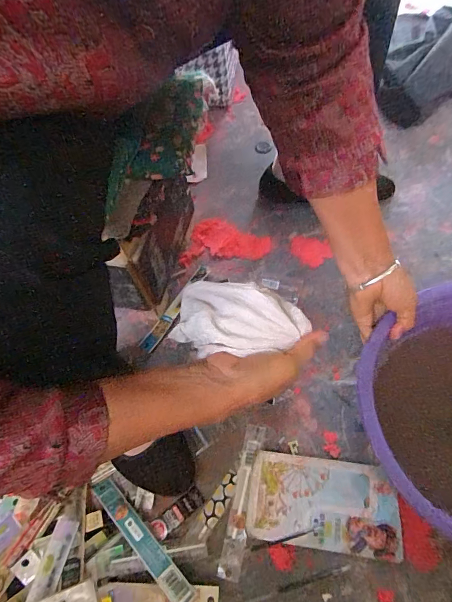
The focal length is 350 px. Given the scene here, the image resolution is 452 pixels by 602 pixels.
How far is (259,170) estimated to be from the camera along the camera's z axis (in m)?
0.749

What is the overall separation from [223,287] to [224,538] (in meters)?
0.306

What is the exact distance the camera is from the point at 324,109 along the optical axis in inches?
11.40

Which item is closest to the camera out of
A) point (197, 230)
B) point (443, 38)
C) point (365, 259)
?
point (365, 259)

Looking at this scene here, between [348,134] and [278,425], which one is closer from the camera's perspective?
[348,134]

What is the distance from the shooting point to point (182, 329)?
13.02 inches

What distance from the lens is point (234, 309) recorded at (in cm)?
31.8

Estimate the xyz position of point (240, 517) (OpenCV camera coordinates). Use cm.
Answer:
(1.8, 26.4, 41.0)

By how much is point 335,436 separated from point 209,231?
1.302 ft

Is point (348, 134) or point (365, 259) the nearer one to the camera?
point (348, 134)

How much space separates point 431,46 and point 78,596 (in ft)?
3.346

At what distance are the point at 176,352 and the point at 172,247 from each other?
160mm

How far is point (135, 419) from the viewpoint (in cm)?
25.0

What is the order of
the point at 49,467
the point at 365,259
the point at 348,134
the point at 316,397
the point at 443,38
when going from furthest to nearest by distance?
the point at 443,38
the point at 316,397
the point at 365,259
the point at 348,134
the point at 49,467

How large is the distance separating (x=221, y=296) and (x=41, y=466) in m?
0.190

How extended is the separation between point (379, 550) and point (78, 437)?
376 mm

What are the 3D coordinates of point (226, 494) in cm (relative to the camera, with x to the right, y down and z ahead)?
(0.1, 24.3, 42.4)

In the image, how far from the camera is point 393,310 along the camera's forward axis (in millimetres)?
393

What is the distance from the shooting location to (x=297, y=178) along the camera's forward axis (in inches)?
13.36

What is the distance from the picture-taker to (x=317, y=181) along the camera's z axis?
329mm

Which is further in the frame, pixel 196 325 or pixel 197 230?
pixel 197 230

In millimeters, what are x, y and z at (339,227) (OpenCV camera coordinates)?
(114, -73, 358)

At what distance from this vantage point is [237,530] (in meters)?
0.403
